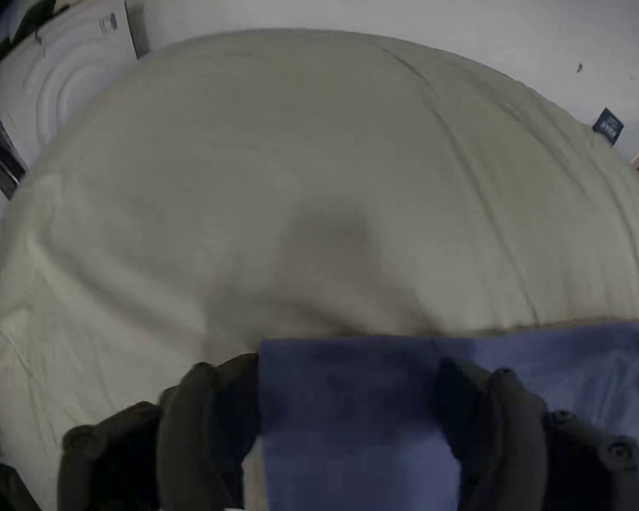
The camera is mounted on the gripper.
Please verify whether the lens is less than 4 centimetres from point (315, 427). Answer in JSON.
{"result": false}
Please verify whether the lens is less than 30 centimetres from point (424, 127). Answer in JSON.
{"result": true}
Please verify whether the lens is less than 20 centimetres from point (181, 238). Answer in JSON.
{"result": true}
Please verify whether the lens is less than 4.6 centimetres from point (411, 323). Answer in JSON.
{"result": false}
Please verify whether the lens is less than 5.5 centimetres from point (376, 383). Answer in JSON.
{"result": false}
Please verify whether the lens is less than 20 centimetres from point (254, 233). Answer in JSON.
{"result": true}
